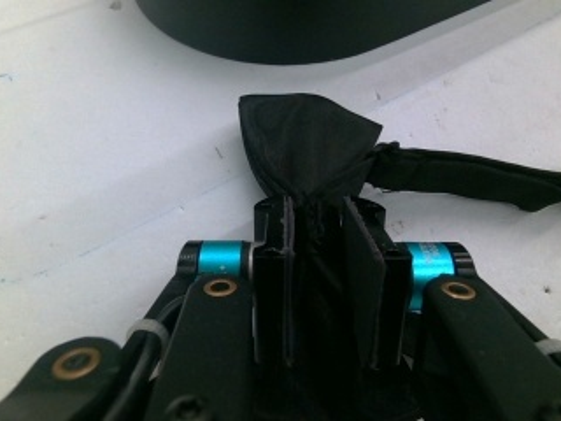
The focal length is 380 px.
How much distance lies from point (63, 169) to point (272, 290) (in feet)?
0.31

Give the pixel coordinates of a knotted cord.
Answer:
(502, 179)

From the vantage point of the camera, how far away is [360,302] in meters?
0.08

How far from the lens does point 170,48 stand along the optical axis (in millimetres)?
159

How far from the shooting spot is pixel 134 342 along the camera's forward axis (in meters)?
0.06

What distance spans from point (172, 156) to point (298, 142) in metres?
0.05

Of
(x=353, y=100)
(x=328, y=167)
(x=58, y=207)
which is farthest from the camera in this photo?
(x=353, y=100)

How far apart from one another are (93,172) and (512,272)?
0.14 m

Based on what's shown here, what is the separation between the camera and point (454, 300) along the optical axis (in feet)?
0.22

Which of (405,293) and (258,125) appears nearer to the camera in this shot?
(405,293)

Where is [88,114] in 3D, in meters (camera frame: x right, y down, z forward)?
(-0.071, -0.035, 0.140)

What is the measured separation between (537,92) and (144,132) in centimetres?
15.1

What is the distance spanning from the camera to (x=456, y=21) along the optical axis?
170 mm

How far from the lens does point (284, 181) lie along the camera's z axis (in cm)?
9.9

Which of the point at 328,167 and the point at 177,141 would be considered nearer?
the point at 328,167

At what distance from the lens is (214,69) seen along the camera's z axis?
153 millimetres

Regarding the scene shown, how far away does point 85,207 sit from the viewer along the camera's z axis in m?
0.12

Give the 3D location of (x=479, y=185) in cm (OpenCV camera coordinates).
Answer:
(5.9, -0.7, 11.2)
